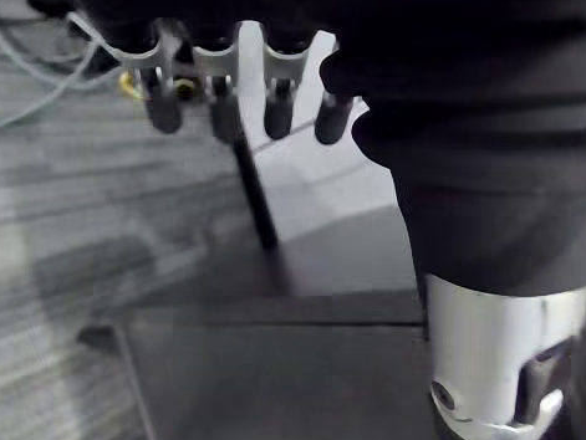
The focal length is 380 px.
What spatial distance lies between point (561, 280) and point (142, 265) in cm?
71.8

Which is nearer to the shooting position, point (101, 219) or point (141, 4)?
point (141, 4)

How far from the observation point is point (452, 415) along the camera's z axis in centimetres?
10.0

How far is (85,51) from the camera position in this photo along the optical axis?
681mm

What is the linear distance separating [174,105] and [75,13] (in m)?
0.701

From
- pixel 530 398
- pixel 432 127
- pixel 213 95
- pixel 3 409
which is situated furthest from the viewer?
pixel 3 409

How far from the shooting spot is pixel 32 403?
21.45 inches

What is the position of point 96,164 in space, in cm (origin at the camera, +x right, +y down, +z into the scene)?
(-36.5, -10.3, 67.1)

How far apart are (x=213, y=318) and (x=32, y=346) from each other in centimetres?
45.4

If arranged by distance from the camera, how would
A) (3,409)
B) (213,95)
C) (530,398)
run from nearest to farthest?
1. (530,398)
2. (213,95)
3. (3,409)

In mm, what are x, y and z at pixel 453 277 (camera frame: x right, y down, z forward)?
(33, 12, 82)

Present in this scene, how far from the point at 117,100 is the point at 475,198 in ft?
2.586

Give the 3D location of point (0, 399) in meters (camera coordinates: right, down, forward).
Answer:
(-0.420, 0.258, 0.518)

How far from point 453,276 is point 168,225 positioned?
0.733m

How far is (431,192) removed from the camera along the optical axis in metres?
0.075

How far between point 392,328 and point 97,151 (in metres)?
0.668

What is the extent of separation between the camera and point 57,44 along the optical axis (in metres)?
0.655

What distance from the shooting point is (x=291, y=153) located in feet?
2.587

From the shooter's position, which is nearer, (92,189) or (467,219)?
(467,219)

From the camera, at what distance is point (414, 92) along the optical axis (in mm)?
64

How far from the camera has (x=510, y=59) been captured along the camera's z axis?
0.054 m

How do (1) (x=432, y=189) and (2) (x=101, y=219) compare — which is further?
(2) (x=101, y=219)

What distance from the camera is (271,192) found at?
84.6 centimetres
